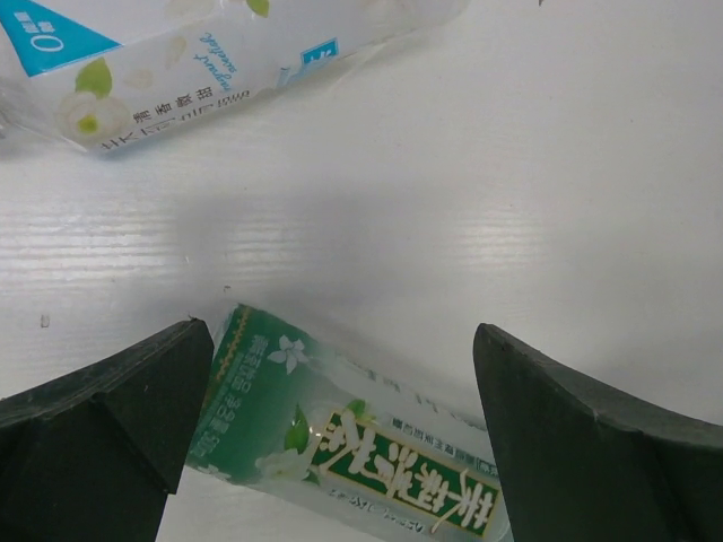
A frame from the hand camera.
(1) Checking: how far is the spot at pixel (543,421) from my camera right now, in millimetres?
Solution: about 93 millimetres
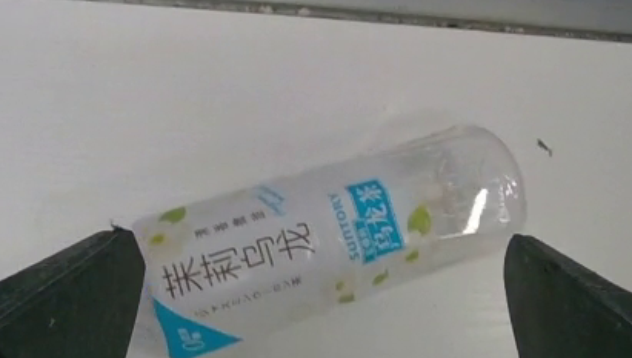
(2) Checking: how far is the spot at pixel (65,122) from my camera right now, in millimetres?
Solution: about 316 millimetres
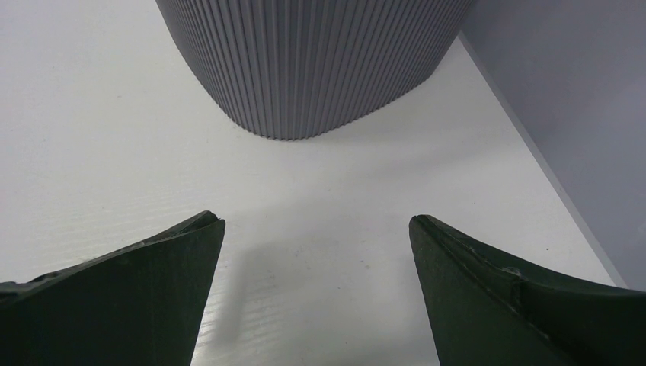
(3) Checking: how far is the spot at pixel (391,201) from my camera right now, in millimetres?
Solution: about 220 millimetres
